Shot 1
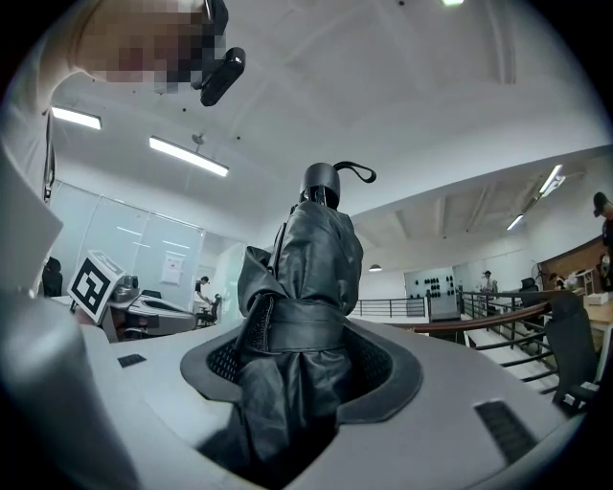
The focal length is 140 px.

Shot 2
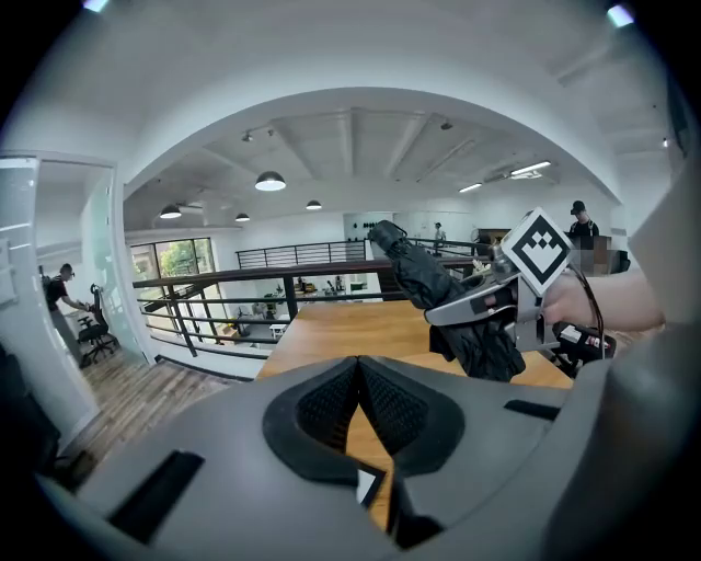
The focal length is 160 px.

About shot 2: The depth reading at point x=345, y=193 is 6.3 m.
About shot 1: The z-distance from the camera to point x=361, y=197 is 1.7 m.
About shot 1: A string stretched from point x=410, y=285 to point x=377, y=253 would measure 2.6 m.
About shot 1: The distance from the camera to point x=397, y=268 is 6.2 m.
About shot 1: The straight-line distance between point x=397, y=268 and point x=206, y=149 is 8.1 m.
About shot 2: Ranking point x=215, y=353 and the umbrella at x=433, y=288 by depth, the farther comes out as point x=215, y=353.
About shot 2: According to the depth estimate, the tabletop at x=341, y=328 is 0.7 m from the camera.
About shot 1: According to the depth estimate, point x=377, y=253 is 7.0 m from the camera.
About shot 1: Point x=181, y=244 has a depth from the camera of 2.3 m.
